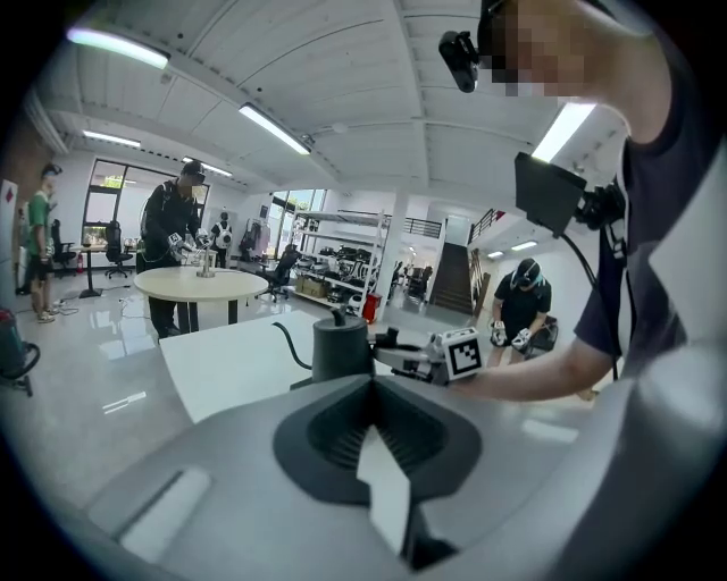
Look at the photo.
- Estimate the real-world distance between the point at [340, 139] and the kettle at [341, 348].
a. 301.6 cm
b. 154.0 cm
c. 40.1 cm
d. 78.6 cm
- a.
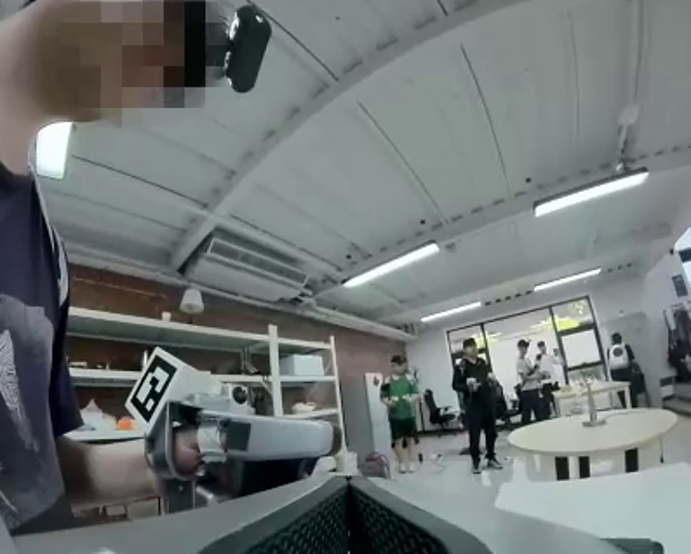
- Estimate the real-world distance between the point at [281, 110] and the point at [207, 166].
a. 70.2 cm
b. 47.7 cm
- a.
